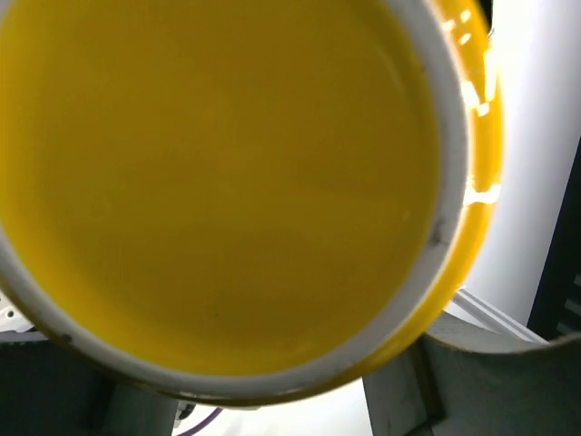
Q1. What distance is the spot at pixel 192,212 from the camera at in inches? Tell me briefly.
A1. 2.2 inches, roughly.

Q2. what depth is the spot at pixel 414,385 at
I need it in inches. Tell me briefly.
A2. About 2.8 inches.

Q3. What distance separates the spot at pixel 414,385 from the spot at pixel 192,212 in inches? Tell me briefly.
A3. About 2.2 inches, straight-line.

Q4. what's the real distance the spot at pixel 34,46 to the spot at pixel 29,176
I need it in inches. Tell me briefly.
A4. They're about 0.7 inches apart.

Q5. Work out how far the spot at pixel 65,418 is from the spot at pixel 17,215. I need it in inches. Tell me briefly.
A5. It comes to 1.5 inches.

Q6. Tell me the distance from the camera to the spot at pixel 29,176. I need it in inches. Tell me briefly.
A6. Roughly 2.0 inches.

Q7. Are the camera and the spot at pixel 17,215 more than 4.3 inches apart?
A7. No.

